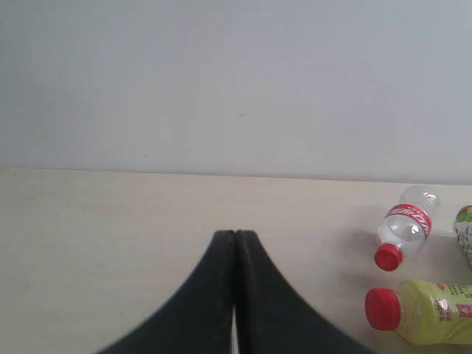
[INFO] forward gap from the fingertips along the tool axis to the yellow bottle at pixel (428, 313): 18cm
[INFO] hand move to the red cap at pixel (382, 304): right 15cm / down 20cm / forward 20cm
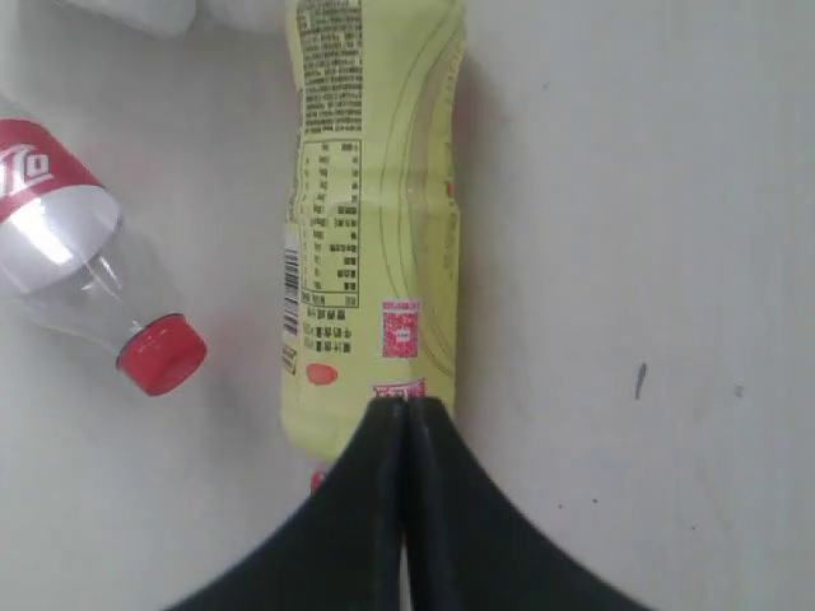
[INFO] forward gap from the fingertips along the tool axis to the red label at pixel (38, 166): 16cm
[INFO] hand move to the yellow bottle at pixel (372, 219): left 1cm / up 2cm / forward 9cm
